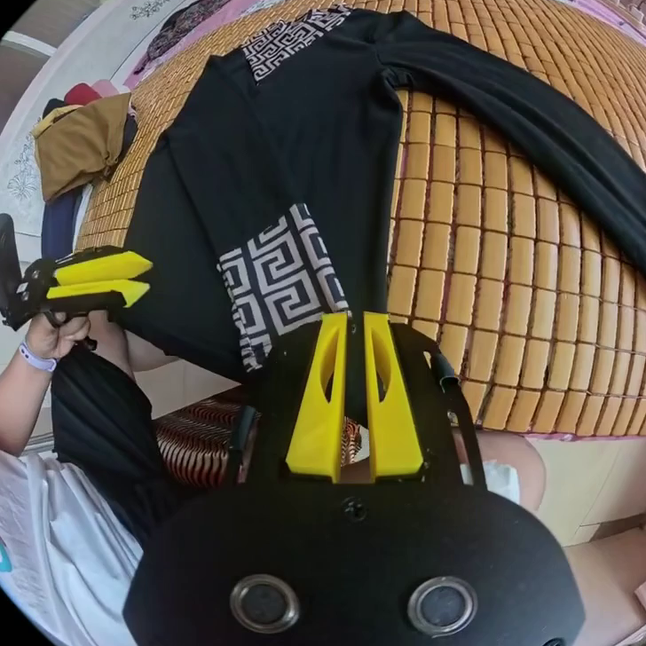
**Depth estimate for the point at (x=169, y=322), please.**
27.6 cm.

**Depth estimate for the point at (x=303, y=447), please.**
6.4 cm.

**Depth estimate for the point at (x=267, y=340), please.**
22.4 cm.

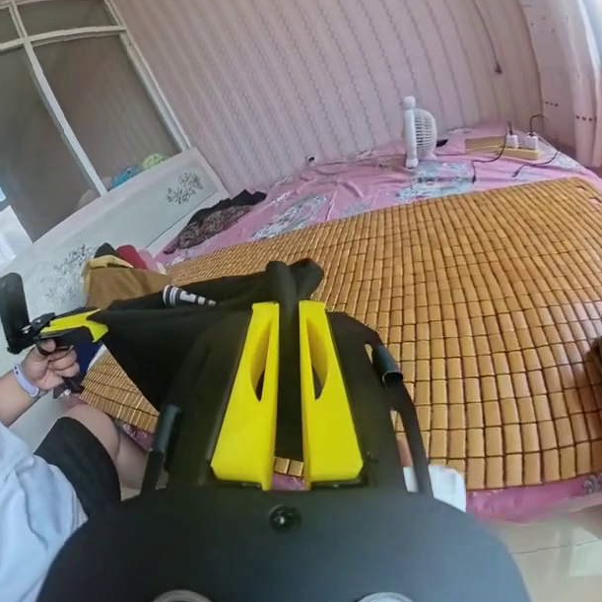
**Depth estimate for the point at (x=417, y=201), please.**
80.5 cm.

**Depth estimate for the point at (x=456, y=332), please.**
40.6 cm.

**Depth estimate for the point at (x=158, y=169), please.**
159.7 cm.

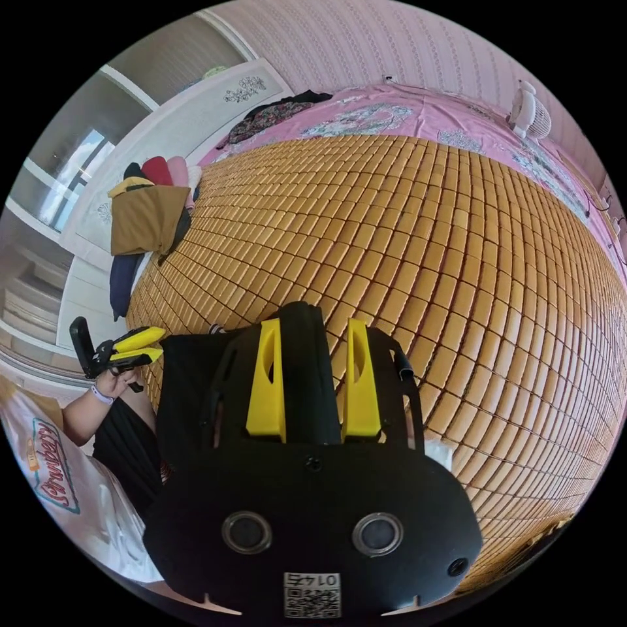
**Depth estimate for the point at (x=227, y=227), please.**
32.5 cm.

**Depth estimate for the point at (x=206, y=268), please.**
30.9 cm.

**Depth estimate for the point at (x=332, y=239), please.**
22.8 cm.

